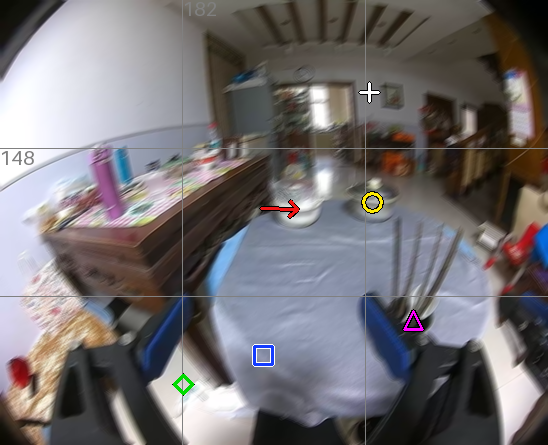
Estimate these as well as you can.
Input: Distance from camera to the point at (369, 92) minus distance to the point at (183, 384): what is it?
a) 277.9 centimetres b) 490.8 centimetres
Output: a
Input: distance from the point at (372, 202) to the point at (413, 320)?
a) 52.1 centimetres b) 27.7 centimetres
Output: a
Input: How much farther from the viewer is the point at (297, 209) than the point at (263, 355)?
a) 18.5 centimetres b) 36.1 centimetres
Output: b
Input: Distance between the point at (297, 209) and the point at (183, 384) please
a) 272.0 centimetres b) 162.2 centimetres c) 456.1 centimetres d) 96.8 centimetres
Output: d
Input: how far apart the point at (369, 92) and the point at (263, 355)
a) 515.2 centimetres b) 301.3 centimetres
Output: a
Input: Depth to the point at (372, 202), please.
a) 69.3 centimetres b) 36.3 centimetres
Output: a
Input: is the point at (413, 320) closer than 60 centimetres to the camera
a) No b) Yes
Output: b
